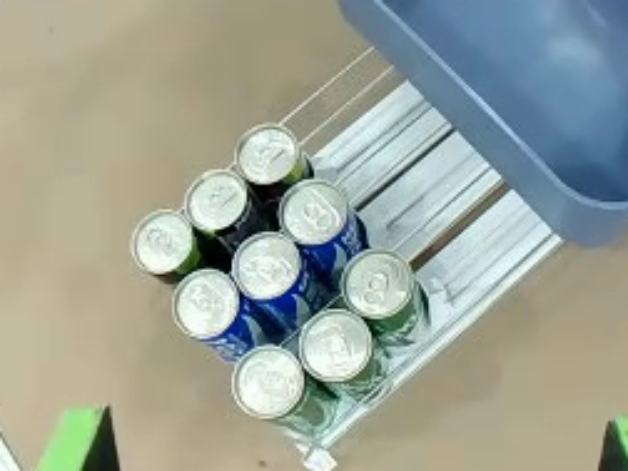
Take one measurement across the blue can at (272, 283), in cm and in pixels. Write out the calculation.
Actual size ≈ 4.7 cm
Edge pixels: (251, 300), (302, 260)
Size in the image = √((302 − 251)² + (300 − 260)²) = 65 px
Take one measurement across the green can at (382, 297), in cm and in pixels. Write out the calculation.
Actual size ≈ 4.7 cm
Edge pixels: (362, 317), (411, 272)
Size in the image = √((411 − 362)² + (317 − 272)²) = 67 px
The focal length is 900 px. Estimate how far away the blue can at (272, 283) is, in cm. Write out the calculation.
Distance = focal length × actual size ÷ size in the image = 900 × 4.7 ÷ 65 = 65.1 cm
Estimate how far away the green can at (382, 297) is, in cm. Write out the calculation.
Distance = focal length × actual size ÷ size in the image = 900 × 4.7 ÷ 67 = 63.1 cm
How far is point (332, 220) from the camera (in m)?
0.653
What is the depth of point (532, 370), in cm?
72.2
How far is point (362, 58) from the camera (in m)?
0.860
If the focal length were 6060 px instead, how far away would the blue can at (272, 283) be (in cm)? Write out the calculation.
Distance = focal length × actual size ÷ size in the image = 6060 × 4.7 ÷ 65 = 438.2 cm
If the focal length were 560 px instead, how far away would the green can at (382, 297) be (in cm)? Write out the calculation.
Distance = focal length × actual size ÷ size in the image = 560 × 4.7 ÷ 67 = 39.3 cm
